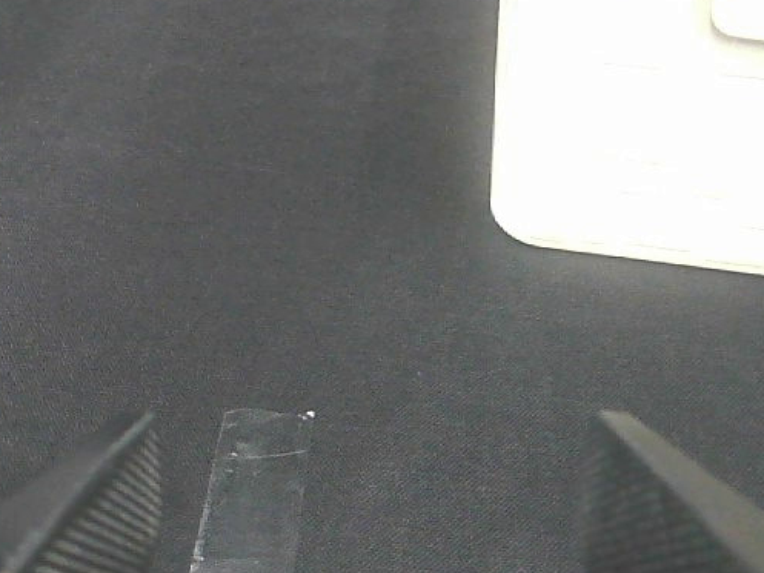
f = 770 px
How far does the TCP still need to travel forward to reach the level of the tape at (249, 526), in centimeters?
Approximately 19 centimeters
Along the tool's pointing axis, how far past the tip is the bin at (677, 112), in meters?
Approximately 0.26 meters
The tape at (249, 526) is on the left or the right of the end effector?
Left
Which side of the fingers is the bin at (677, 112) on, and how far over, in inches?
Right 6 inches
